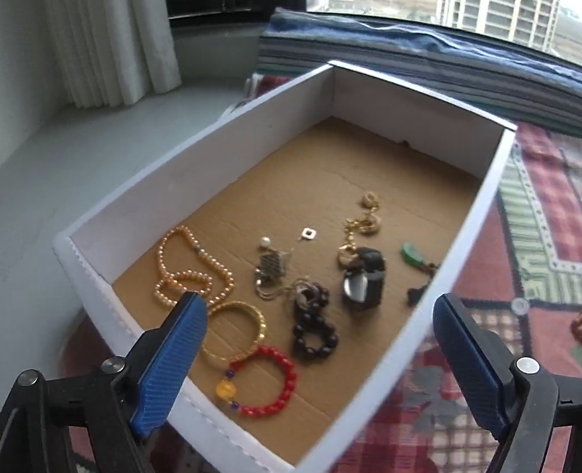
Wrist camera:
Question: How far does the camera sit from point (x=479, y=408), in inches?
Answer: 2.7

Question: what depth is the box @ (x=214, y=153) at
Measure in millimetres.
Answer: 395

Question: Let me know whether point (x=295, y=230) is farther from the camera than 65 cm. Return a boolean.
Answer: false

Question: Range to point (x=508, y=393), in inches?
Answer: 2.4

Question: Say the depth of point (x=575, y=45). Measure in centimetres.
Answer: 48.4

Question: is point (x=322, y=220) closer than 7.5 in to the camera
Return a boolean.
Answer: false

